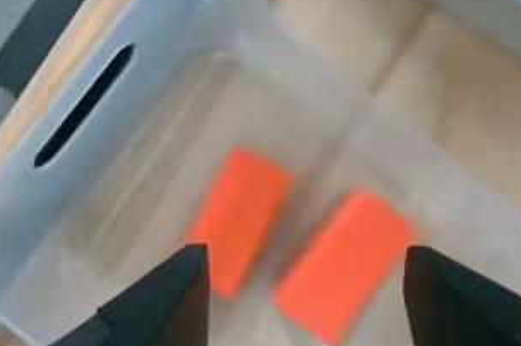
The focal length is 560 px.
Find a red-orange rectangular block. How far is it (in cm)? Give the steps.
Pixel: (242, 204)
Endpoints: (203, 206), (264, 237)
Apparent size = √((264 - 203)² + (237 - 206)²) = 68 px
Real size ≈ 3.0 cm
Distance = focal length · real size / apparent size = 560 · 3.0 / 68 = 24.7 cm
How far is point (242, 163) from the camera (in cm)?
24.1
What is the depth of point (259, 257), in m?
0.260
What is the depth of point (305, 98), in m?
0.262
